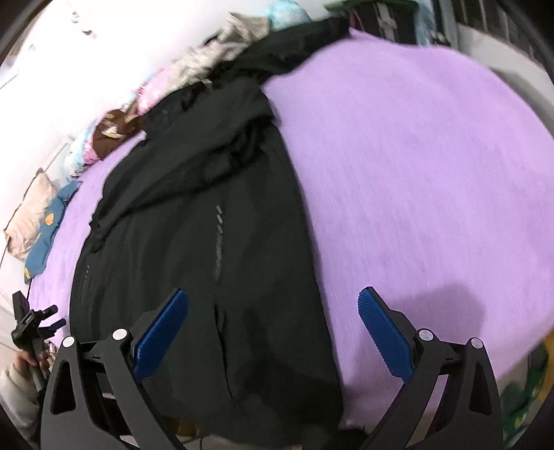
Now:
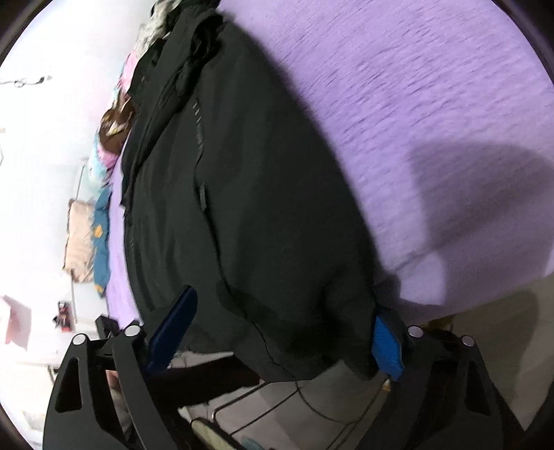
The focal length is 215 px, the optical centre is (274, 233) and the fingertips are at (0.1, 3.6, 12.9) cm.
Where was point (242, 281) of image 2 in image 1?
[237, 381]
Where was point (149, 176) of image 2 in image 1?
[142, 239]
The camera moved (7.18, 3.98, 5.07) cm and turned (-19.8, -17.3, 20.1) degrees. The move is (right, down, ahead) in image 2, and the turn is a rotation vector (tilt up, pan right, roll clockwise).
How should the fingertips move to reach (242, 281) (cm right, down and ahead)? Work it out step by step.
Match in image 1: (237, 381)
Lens distortion: large, but it has little effect on this depth
With the camera's turn undone = (237, 381) rotated by (19.8, 17.3, -20.1) degrees = (337, 285)
Disparity in x = 337 - 242 = 95 px
Pixels from centre = 337 - 274 = 63 px
Depth = (focal length * move right - pixels from centre * move ahead) / disparity = (215 * 7.18 - 63 * 5.07) / 95 = (1543.7 - 319.41) / 95 = 1224.29 / 95 = 12.9 cm
Right of the camera ≈ -2.0 cm
Down from the camera ≈ 3.0 cm
Offset = (right, down, depth) - fingertips = (-2.0, 3.0, 12.9) - (0.1, 3.6, 12.9) = (-2.1, -0.6, 0.0) cm
If I closed now, would that point be between the fingertips? maybe
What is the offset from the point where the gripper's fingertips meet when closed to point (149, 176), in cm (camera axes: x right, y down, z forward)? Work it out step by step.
Match in image 1: (142, 239)
Lens distortion: too large to triangulate
Depth ≈ 26.3 cm
Right of the camera ≈ -18.1 cm
Down from the camera ≈ -8.1 cm
Offset = (right, down, depth) - fingertips = (-18.1, -8.1, 26.3) - (0.1, 3.6, 12.9) = (-18.2, -11.7, 13.4) cm
If I closed now, would that point be between the fingertips? no
